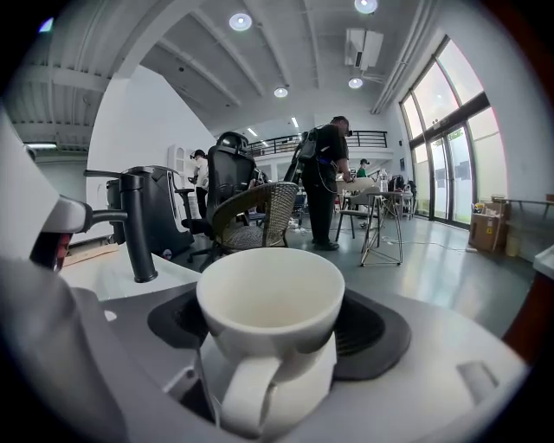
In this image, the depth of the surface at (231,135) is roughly 88 cm.
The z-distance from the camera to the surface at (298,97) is 444 cm.
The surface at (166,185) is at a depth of 119 cm.
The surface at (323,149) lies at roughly 116 cm from the camera.
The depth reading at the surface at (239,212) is 54 cm.
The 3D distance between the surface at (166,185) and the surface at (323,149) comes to 170 cm.
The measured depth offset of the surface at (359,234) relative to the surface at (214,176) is 106 cm.
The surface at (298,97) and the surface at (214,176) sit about 631 cm from each other.
